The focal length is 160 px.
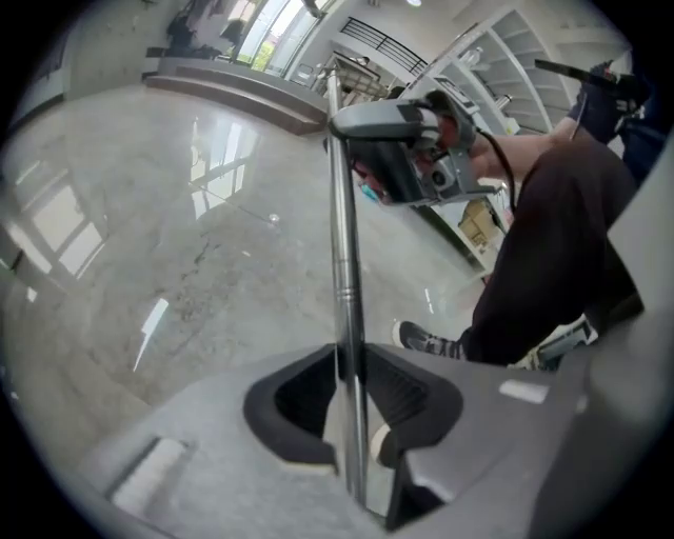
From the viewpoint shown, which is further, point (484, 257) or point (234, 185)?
point (484, 257)

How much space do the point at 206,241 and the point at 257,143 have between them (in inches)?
22.69

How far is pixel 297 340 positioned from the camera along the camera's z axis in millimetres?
262

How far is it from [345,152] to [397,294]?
0.46 metres

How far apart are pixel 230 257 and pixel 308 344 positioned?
222mm

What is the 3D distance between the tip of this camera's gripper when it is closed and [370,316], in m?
0.29

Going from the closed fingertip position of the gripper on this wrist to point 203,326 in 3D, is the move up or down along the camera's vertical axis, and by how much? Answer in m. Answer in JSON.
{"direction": "down", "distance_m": 0.037}

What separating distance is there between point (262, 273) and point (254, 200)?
22.1 centimetres

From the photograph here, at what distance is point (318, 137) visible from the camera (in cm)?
105.9

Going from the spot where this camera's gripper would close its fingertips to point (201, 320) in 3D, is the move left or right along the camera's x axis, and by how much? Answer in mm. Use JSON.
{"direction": "left", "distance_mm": 227}

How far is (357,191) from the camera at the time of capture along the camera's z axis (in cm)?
79.2

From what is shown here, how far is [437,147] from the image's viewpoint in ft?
0.46

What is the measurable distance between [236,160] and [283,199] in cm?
23.7

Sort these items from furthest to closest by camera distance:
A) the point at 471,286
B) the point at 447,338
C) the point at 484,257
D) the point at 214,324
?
the point at 484,257 → the point at 471,286 → the point at 447,338 → the point at 214,324

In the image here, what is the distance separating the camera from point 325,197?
57.8cm

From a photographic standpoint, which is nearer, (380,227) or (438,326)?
(438,326)

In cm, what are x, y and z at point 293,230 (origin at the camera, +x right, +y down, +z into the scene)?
(-13.1, -9.8, 39.4)

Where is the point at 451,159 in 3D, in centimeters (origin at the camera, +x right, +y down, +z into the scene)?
(10.9, -11.0, 12.4)

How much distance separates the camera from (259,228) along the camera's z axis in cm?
33.6

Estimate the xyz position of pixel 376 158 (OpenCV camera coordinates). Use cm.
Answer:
(3.6, -12.0, 15.2)

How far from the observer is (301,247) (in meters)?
0.38

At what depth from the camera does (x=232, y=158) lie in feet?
1.32

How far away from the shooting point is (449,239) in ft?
5.20

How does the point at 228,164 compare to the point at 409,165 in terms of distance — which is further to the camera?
the point at 228,164

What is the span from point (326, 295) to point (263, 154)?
61.0 cm

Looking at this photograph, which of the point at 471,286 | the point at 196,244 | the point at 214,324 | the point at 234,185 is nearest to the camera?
the point at 214,324

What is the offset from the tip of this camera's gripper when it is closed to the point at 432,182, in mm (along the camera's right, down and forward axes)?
(96, -153, 49)
